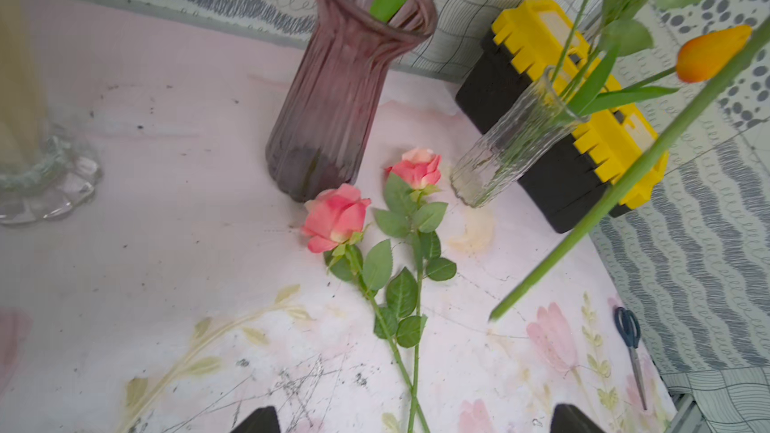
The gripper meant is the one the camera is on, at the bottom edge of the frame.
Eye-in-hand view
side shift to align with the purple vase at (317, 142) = 8.9cm to the left
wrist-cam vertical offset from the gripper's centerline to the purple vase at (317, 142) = 4.8cm up
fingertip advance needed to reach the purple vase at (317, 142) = 22.8cm
